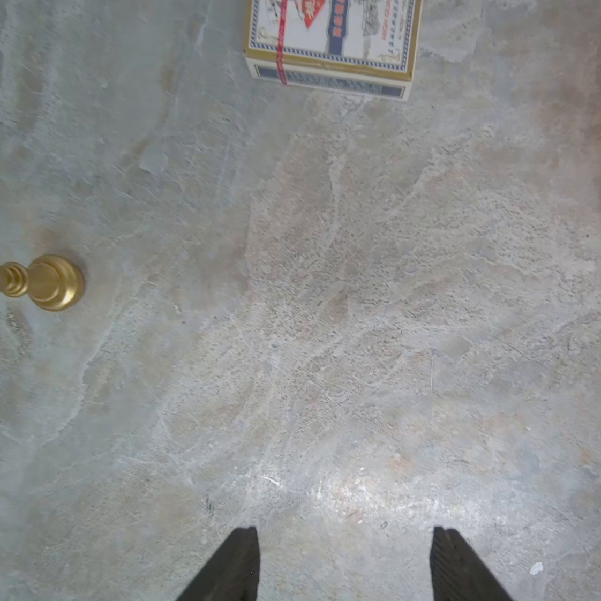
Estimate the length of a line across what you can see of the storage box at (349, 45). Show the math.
Real size ~ 8.5 cm
Endpoints: (246, 38), (417, 50)
Size in pixels = sqrt((417 - 246)**2 + (50 - 38)**2) = 171 px
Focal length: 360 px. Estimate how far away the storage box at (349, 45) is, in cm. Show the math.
Distance = focal length * real size / size in pixels = 360 * 8.5 / 171 = 17.9 cm
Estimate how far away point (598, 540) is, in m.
0.223
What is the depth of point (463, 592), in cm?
7.0
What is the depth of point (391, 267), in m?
0.207
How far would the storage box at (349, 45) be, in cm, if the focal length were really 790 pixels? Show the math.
Distance = focal length * real size / size in pixels = 790 * 8.5 / 171 = 39.3 cm
